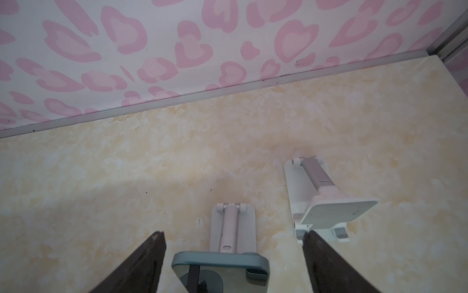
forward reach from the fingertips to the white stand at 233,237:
6.9 cm.
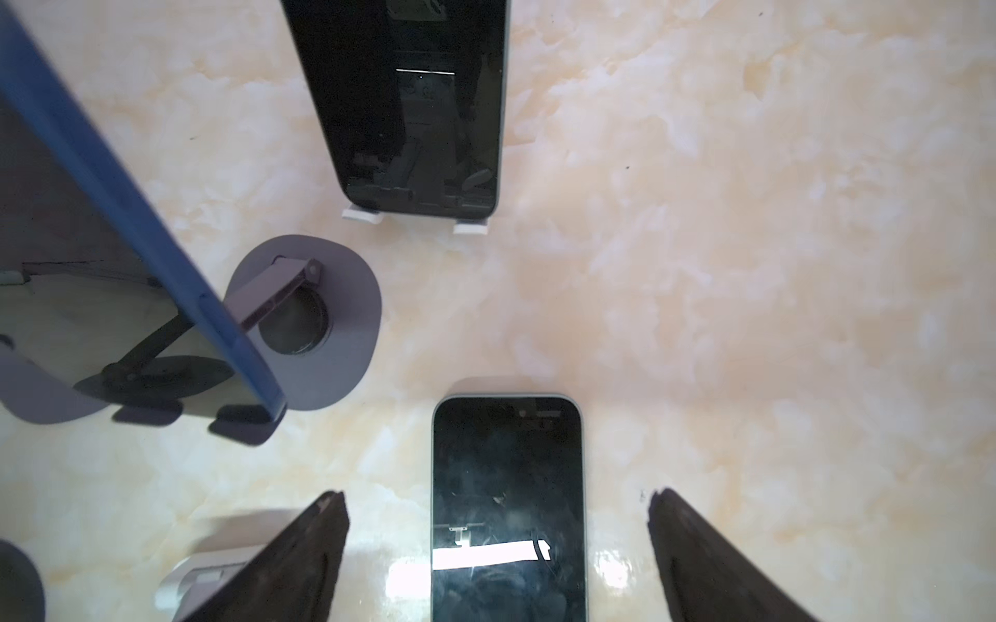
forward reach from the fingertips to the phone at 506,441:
5.8 cm.
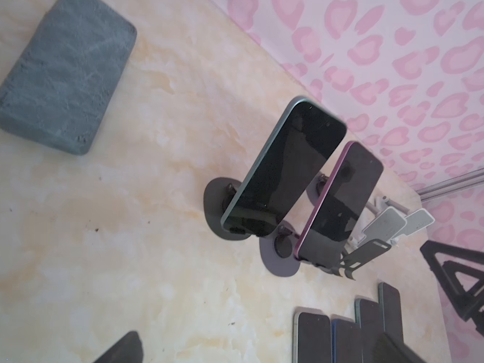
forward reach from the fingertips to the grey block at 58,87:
17.3 cm.
